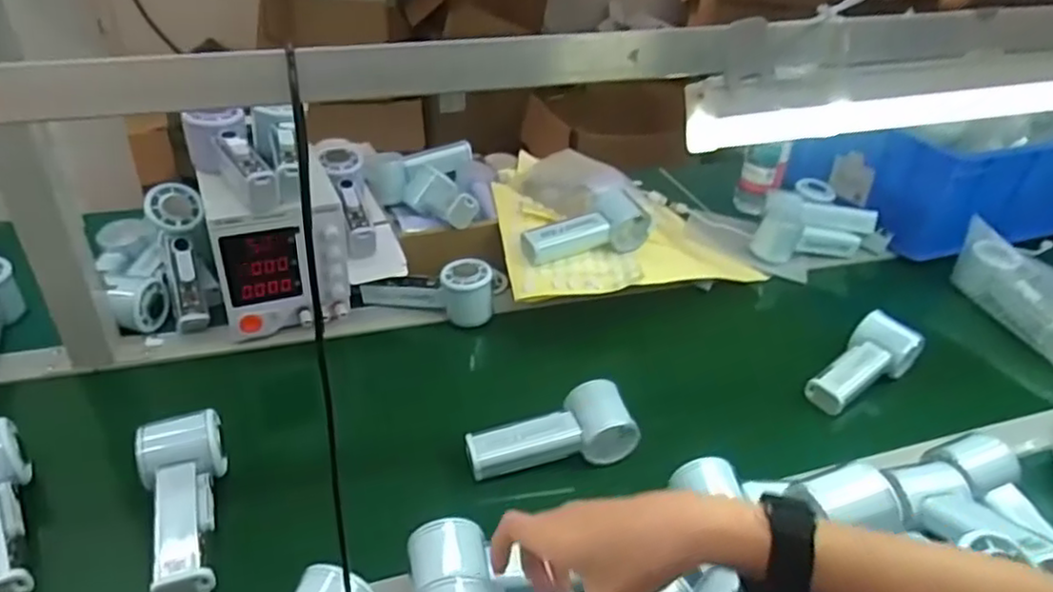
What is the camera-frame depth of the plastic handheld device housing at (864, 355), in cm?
71.7
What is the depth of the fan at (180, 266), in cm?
72.0
